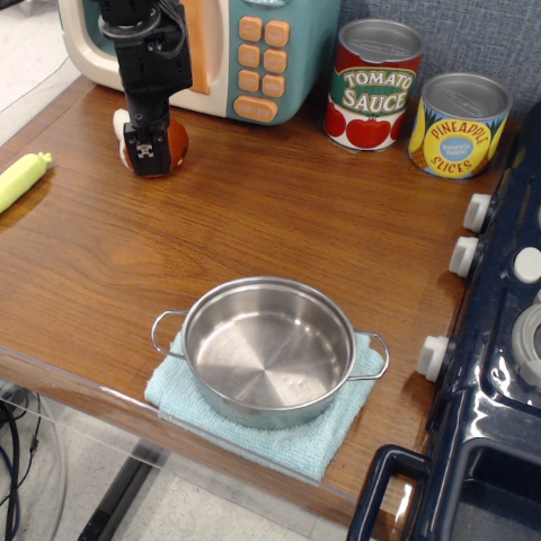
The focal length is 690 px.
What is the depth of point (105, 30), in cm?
43.2
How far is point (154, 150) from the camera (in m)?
0.474
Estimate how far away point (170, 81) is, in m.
0.464
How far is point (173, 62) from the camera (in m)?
0.452
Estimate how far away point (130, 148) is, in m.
0.471
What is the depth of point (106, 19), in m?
0.431
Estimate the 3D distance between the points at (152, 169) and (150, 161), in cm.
0.8
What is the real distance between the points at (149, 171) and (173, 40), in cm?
10.1
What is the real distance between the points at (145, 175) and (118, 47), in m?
0.098
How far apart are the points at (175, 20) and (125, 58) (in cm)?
4.0
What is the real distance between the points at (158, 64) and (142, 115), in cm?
3.6
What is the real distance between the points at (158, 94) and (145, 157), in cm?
4.9
